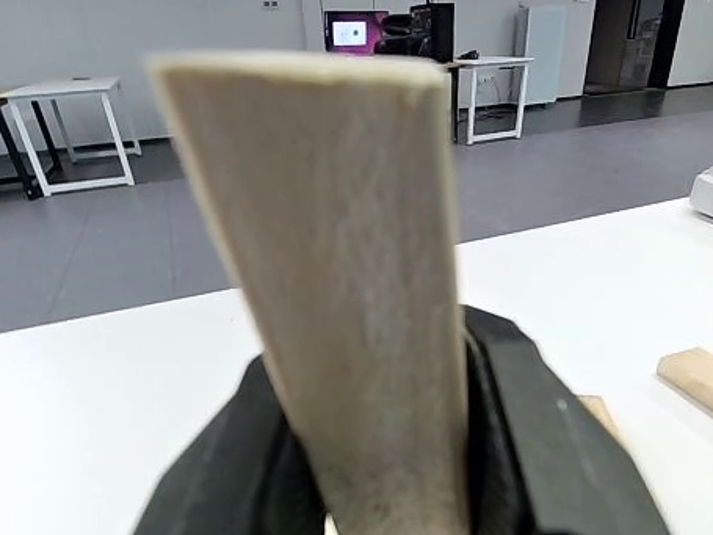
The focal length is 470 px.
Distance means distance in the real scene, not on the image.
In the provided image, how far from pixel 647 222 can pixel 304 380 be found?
717 mm

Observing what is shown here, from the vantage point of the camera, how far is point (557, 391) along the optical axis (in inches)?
2.37

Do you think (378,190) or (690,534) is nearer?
(378,190)

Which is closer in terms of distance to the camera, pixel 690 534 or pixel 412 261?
pixel 412 261

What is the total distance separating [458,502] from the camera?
6.6 centimetres

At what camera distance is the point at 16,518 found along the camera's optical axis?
0.28m

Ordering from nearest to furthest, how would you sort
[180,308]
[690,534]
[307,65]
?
[307,65] → [690,534] → [180,308]

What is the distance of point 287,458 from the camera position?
0.192 feet

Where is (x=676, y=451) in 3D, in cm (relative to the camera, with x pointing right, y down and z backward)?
(21.1, 12.1, -29.9)

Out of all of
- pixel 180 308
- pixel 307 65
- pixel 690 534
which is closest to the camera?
pixel 307 65

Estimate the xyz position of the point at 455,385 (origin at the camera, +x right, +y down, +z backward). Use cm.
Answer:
(1.3, 1.5, -6.0)

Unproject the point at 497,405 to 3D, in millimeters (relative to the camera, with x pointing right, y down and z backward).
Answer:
(18, 18, -60)

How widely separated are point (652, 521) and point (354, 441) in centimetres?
3.5

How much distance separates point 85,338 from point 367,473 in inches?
17.61

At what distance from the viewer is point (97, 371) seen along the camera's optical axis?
0.39 meters

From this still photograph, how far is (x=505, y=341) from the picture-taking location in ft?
0.23

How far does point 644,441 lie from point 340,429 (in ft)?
1.08

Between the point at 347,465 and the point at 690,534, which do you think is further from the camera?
the point at 690,534

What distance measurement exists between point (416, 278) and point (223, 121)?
27 mm

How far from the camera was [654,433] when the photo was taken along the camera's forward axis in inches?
12.31

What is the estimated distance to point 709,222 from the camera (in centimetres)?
63.3

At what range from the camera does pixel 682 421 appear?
0.32 metres
